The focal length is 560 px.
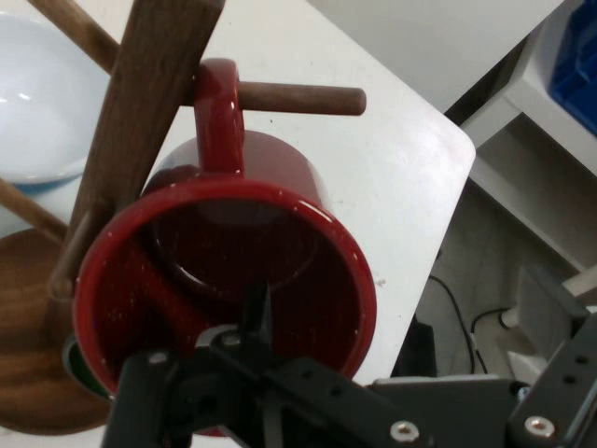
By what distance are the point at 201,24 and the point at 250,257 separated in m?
0.132

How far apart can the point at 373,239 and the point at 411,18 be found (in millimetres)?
694

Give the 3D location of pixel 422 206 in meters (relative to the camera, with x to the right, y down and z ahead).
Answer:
(0.135, -0.018, 0.618)

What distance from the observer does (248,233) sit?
0.261m

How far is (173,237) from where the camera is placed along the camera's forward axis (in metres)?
0.256

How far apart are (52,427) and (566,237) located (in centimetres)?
137.3

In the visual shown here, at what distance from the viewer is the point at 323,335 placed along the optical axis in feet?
0.748

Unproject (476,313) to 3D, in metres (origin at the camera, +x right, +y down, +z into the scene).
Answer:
(0.458, 0.233, 1.469)

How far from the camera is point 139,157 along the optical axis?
19.2cm

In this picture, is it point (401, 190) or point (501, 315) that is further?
point (501, 315)

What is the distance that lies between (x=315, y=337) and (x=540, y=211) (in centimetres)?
135.3

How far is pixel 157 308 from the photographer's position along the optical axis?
24.2cm

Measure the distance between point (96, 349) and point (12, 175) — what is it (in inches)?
8.17

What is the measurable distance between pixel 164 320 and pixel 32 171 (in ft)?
0.788

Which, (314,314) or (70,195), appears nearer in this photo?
(314,314)

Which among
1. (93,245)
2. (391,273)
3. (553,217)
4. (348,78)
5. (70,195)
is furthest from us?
(553,217)

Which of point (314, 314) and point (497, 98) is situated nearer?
point (314, 314)

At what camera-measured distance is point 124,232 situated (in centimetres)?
16.8

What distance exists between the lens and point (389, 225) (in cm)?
58.1

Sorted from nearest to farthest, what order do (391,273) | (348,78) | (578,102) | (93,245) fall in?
(93,245) < (391,273) < (348,78) < (578,102)

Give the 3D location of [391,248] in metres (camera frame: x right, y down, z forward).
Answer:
(0.093, 0.026, 0.566)

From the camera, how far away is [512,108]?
1159 millimetres

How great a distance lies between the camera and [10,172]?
0.414 m
